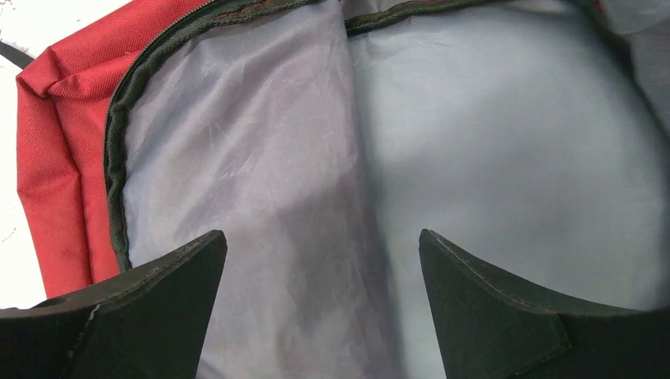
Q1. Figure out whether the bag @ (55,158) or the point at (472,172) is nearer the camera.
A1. Looks like the point at (472,172).

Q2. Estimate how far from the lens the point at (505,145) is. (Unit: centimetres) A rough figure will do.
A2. About 19 cm.

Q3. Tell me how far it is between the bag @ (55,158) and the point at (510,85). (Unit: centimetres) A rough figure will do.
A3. ~30 cm

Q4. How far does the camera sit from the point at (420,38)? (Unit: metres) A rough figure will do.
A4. Somewhere near 0.20 m.

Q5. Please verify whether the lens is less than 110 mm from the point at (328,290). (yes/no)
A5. no

